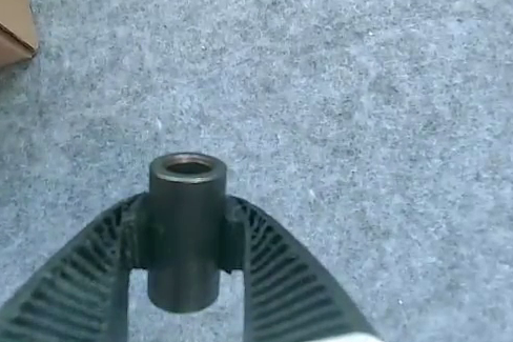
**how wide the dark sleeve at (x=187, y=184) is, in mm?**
19

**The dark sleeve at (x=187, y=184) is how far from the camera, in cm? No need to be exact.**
11

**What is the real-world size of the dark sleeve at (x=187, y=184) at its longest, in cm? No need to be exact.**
4

